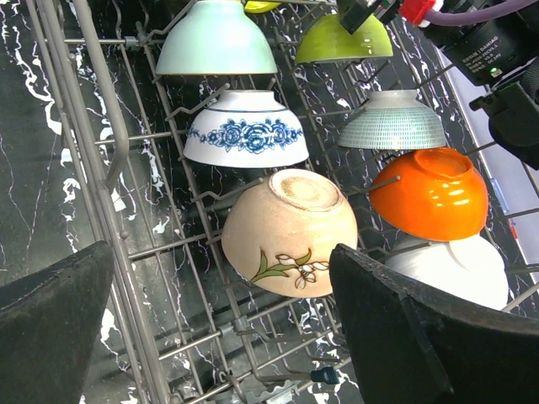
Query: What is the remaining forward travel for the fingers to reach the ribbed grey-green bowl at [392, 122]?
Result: 0.213 meters.
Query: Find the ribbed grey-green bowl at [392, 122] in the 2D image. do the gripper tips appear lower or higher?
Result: Lower.
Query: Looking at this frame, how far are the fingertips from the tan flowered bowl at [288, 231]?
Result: 0.126 meters.
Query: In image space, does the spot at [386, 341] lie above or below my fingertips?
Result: Below.
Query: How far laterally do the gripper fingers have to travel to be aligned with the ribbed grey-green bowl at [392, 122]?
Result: 0.168 meters right.
